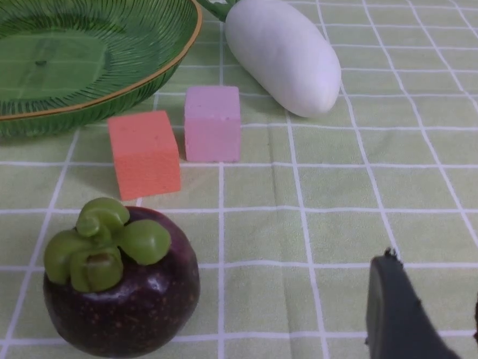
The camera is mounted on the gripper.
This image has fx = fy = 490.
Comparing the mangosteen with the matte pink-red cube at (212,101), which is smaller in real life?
the matte pink-red cube
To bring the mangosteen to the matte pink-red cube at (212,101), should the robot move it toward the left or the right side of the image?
right
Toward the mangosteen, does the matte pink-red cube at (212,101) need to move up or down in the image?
down
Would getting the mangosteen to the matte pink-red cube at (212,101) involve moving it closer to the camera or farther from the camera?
farther
